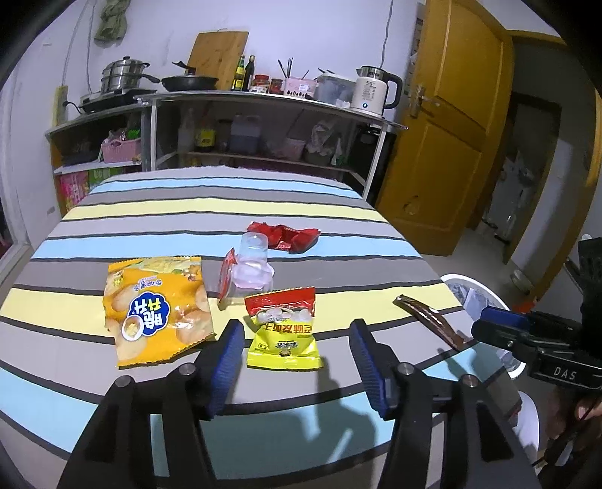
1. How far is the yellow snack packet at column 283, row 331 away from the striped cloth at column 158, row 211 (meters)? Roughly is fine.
0.26 m
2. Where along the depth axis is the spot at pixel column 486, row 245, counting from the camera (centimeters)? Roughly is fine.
201 cm
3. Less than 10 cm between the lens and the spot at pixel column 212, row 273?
nope
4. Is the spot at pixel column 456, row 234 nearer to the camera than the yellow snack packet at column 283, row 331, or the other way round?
the yellow snack packet at column 283, row 331
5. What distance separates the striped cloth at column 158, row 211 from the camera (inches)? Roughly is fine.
11 in
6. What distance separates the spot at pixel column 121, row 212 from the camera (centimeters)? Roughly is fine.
27 cm
